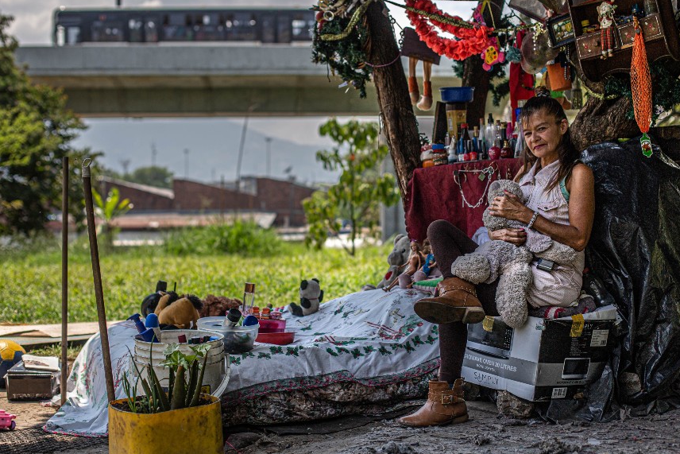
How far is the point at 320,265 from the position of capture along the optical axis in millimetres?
11389

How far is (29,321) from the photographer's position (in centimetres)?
738

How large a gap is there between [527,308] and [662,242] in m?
0.82

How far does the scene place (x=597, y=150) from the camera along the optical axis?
12.2ft

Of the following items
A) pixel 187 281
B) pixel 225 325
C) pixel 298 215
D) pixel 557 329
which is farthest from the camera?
pixel 298 215

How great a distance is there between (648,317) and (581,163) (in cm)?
87

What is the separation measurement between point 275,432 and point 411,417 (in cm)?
79

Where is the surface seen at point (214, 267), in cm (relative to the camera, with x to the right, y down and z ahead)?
(-207, 66, 1127)

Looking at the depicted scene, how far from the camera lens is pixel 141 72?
1669cm

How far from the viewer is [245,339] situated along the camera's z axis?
3964 millimetres

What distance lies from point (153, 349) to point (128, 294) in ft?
18.0

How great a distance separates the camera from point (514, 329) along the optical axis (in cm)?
345

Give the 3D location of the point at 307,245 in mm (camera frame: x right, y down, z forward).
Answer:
(-637, 362, 13587)

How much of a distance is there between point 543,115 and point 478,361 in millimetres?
1331

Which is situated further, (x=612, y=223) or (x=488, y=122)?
(x=488, y=122)

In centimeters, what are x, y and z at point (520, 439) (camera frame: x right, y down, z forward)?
(83, 98, 314)

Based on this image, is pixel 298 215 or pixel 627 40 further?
pixel 298 215

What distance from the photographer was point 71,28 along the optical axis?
18406mm

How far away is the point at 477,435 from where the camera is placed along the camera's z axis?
3226 mm

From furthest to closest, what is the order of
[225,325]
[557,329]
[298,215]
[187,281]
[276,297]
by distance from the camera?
1. [298,215]
2. [187,281]
3. [276,297]
4. [225,325]
5. [557,329]

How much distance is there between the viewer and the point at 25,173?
52.9ft

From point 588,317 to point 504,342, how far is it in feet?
1.43
